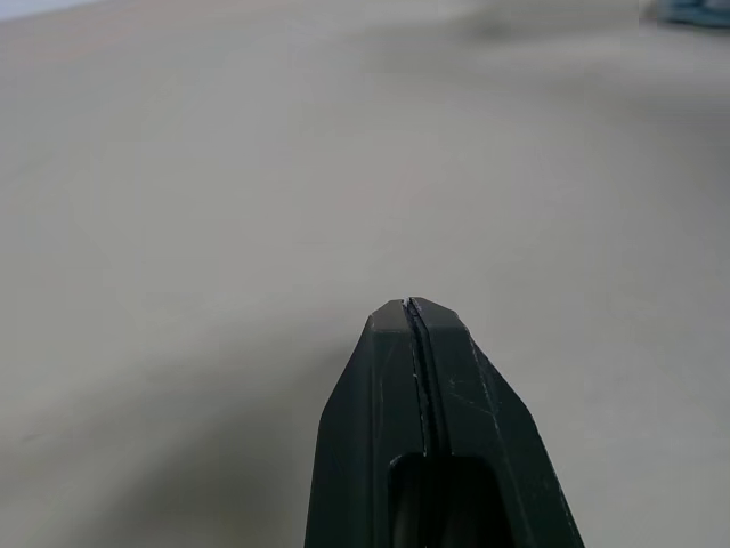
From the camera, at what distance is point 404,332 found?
76 millimetres

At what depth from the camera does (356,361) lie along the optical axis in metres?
0.073

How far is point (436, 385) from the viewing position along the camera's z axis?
0.217ft

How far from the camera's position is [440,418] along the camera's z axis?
0.062 m

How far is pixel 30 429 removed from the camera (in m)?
0.121

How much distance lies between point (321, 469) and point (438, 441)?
0.016 m

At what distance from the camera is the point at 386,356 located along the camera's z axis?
0.071 meters

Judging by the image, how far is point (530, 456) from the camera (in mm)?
58

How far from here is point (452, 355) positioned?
71 mm

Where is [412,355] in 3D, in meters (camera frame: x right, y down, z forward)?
(0.007, 0.013, 0.072)

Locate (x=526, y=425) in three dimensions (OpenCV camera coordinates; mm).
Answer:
(22, 21, 62)

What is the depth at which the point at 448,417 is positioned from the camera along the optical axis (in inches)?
2.42

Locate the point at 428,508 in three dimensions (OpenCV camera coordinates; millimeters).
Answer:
(9, 32, 62)
